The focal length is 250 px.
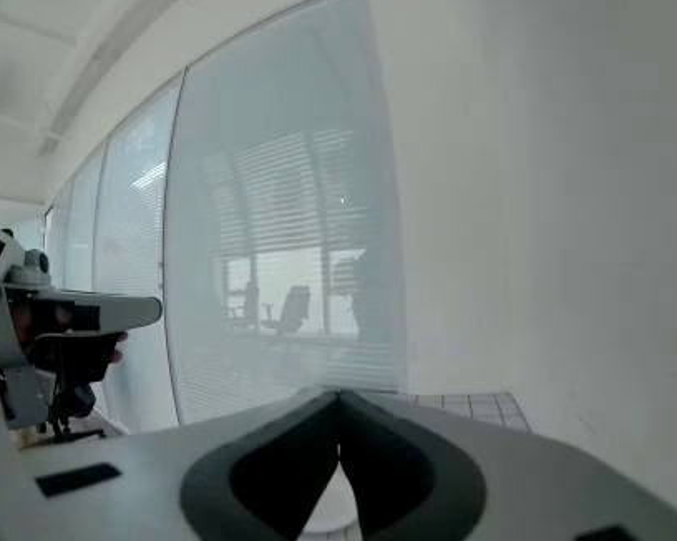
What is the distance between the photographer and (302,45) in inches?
31.73

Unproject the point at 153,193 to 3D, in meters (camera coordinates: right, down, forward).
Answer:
(-0.970, -0.403, 1.105)

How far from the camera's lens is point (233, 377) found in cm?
90.0

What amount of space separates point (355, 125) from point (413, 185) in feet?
0.923

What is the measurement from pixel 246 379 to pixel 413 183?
0.891 m

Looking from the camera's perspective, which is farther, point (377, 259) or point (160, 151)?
point (160, 151)

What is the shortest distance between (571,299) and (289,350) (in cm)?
76.7

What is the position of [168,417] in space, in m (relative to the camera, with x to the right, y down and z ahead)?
(-0.917, 0.793, 1.082)

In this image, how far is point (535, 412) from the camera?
0.375 metres

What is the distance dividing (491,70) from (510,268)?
1.961ft

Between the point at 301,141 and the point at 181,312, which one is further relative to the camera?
the point at 181,312

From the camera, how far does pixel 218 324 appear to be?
3.029ft

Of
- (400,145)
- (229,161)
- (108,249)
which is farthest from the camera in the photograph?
(108,249)

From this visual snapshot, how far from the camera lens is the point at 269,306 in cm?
83.5

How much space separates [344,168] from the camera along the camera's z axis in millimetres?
740

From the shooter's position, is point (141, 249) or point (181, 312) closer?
point (181, 312)

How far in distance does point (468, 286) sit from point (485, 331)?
12.6cm

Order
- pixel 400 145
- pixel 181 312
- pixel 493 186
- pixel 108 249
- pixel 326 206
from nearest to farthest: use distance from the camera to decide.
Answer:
1. pixel 493 186
2. pixel 400 145
3. pixel 326 206
4. pixel 181 312
5. pixel 108 249

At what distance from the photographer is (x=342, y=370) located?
742 millimetres

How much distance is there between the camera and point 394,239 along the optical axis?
2.245 ft

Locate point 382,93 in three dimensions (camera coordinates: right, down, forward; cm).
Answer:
(14.1, -56.8, 69.7)

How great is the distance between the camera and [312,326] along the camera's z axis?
2.551ft

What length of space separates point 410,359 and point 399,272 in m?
0.243
